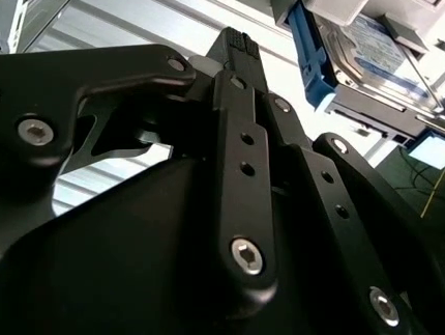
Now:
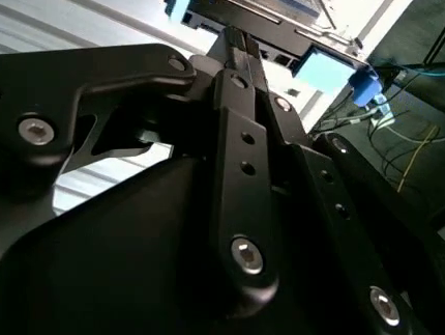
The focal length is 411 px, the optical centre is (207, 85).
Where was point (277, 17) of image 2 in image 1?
[400, 104]
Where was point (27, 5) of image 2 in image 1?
hidden
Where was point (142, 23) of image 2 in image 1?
hidden
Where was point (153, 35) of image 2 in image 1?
hidden
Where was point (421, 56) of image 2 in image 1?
out of view
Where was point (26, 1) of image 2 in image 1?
hidden
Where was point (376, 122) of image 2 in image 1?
hidden
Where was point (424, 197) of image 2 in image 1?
out of view
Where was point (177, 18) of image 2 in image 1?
[321, 109]
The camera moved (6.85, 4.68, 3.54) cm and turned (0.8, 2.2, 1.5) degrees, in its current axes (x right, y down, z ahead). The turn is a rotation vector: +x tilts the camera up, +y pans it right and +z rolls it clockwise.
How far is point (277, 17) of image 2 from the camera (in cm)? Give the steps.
Match in image 1: (400, 104)
Lens distortion: small
Without the rotation = (400, 104) rotated by (-0.8, -2.2, -1.5) degrees = (382, 105)
Disparity in x = 382 - 277 = 105 px
Pixels from centre = 382 - 207 = 175 px
Depth = (focal length · move right - pixels from centre · move ahead) / disparity = (411 · 6.85 - 175 · 3.54) / 105 = (2815.35 - 619.5) / 105 = 2195.85 / 105 = 20.9 cm
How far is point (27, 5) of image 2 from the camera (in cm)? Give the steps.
Match in image 1: hidden, so can't triangulate
Depth ≈ 36.5 cm
